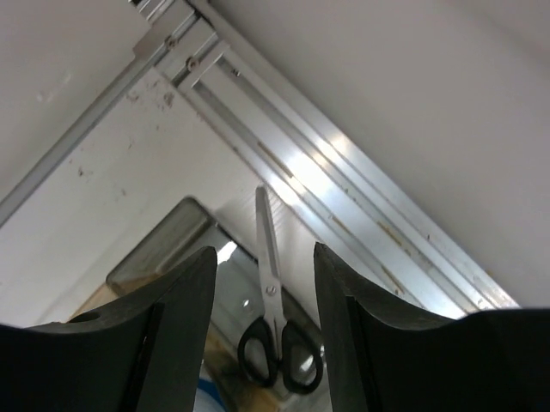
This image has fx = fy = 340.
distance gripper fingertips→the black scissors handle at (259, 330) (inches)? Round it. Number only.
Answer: 5
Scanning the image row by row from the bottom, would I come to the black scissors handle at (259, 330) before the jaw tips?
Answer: yes
